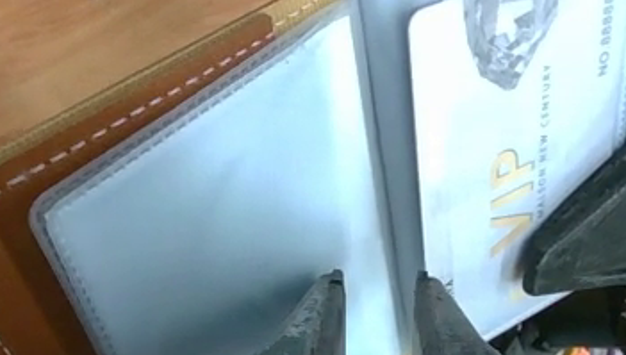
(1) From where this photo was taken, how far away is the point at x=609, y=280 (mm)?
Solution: 181 mm
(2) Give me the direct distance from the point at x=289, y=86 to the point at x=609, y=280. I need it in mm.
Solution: 103 mm
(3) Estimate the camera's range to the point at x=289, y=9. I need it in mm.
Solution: 122 mm
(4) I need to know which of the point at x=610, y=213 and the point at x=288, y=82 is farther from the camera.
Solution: the point at x=610, y=213
